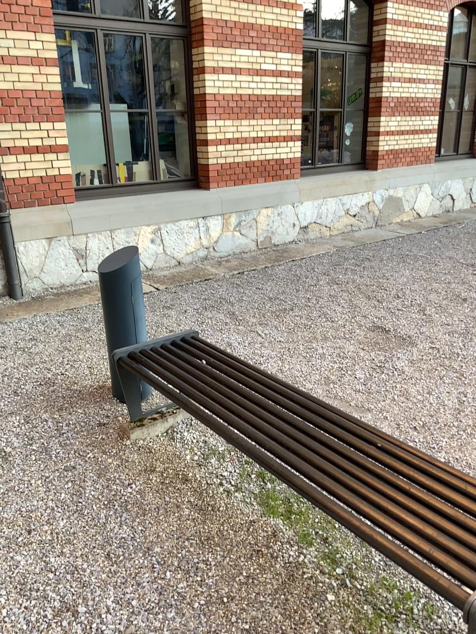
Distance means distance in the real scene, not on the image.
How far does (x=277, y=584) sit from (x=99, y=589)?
666 mm

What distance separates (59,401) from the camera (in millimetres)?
3293

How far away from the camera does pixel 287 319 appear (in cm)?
469

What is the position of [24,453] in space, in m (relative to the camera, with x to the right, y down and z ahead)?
(-1.12, 0.76, 2.78)

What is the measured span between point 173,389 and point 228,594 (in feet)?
2.96

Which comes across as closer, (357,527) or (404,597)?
(357,527)

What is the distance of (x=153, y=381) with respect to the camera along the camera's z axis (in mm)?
2553

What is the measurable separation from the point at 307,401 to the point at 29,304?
348 centimetres

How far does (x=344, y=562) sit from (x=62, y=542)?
1.15 m

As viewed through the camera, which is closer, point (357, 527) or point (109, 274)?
point (357, 527)

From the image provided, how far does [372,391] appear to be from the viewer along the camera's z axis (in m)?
3.43

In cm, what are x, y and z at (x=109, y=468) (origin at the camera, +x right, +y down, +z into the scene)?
(-65, 80, 266)

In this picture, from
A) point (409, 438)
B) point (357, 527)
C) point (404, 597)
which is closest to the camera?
point (357, 527)

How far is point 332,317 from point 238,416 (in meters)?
2.68

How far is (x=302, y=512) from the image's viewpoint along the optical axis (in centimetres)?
233

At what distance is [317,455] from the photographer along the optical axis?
6.33 ft

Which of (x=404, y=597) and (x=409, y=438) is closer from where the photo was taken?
(x=404, y=597)

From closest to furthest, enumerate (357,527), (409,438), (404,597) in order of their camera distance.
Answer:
(357,527), (404,597), (409,438)

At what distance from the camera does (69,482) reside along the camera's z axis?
254 centimetres

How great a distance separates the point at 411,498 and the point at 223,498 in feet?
3.33

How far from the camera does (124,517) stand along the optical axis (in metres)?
2.32

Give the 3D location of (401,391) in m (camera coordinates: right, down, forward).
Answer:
(1.07, 0.53, 3.42)

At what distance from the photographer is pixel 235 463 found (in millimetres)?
2709
